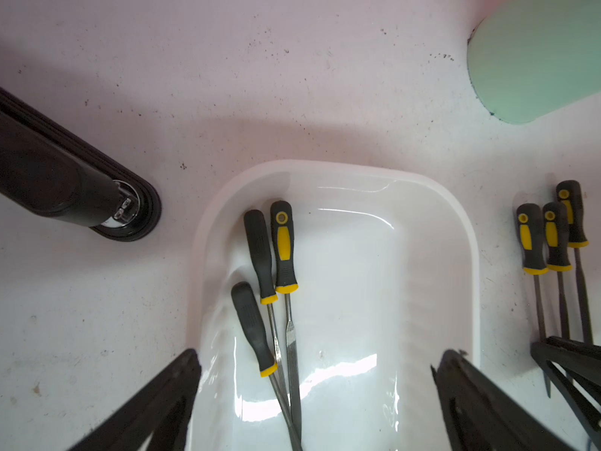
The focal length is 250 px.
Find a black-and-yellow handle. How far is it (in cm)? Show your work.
Pixel: (282, 221)
Opposite edges: (280, 201), (287, 293)
Span in pixels = √((287 - 280)² + (293 - 201)²) = 92 px
Actual span ≈ 6.2 cm
Depth = focal length × actual span / span in pixels = 250 × 6.2 / 92 = 16.8 cm
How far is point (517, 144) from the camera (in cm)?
24.9
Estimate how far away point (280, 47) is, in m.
0.202
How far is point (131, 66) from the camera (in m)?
0.178
